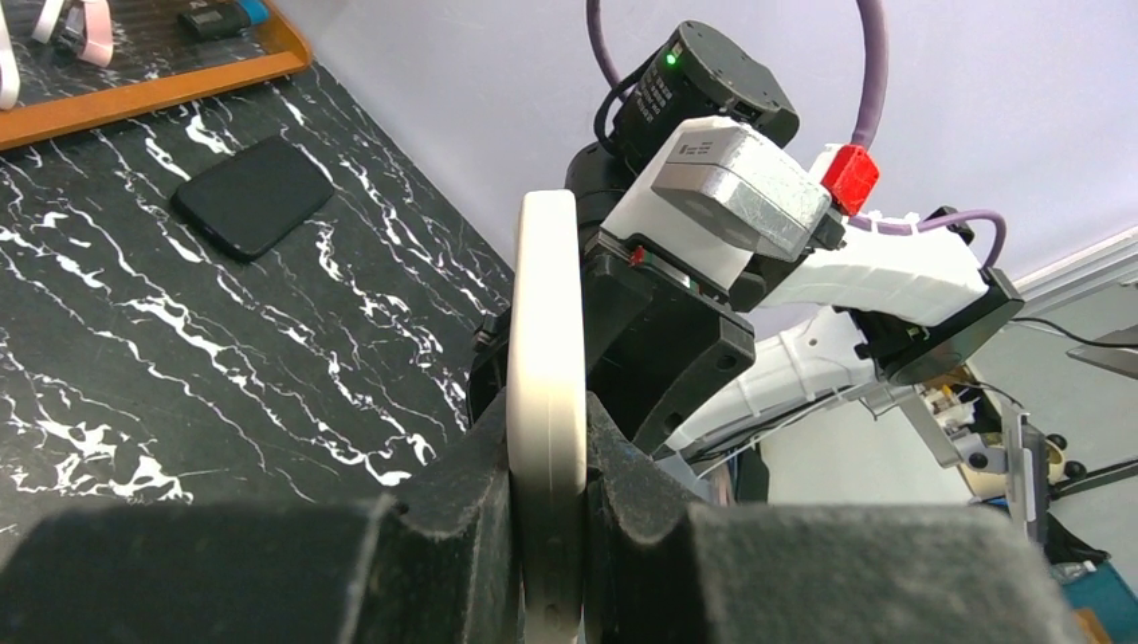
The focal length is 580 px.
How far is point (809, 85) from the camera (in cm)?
63.8
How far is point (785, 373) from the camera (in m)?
0.51
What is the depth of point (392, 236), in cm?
62.6
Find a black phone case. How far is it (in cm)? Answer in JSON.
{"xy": [262, 191], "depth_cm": 50.7}
